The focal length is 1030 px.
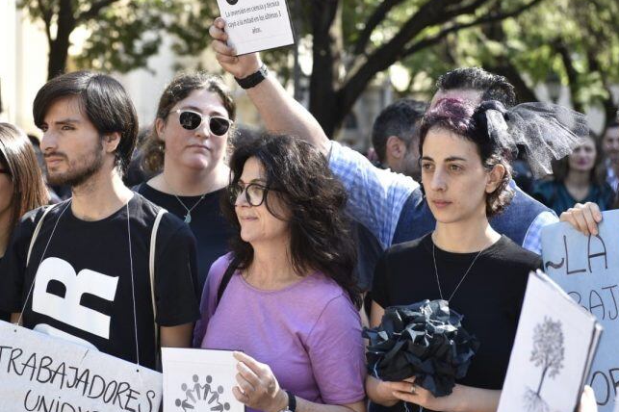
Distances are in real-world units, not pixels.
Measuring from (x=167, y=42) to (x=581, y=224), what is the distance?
29.4 m

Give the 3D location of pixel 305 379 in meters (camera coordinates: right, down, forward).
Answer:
(-0.01, 0.55, 3.29)

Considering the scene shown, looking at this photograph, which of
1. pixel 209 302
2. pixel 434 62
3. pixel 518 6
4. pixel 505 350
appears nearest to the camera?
pixel 505 350

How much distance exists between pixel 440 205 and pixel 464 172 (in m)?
0.13

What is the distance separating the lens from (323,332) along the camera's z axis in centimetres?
327

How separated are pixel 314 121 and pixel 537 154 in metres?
0.87

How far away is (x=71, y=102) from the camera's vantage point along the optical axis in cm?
363

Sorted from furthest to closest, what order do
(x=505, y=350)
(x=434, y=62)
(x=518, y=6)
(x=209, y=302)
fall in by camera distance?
(x=434, y=62)
(x=518, y=6)
(x=209, y=302)
(x=505, y=350)

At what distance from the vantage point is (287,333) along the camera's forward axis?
330cm

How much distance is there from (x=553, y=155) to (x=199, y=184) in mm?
1720

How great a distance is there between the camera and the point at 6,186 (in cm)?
407

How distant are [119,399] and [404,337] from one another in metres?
1.05

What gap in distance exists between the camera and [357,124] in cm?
3681

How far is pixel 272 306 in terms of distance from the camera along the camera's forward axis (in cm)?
335

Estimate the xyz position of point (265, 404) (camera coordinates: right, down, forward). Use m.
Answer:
(-0.13, 0.60, 3.09)

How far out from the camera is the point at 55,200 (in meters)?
5.42

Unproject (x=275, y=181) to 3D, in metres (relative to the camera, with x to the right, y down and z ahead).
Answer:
(-0.11, -0.08, 3.39)

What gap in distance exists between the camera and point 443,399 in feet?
9.66

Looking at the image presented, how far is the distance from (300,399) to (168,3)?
15.4m

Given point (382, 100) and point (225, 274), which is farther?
point (382, 100)

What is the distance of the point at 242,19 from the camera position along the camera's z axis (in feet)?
12.3
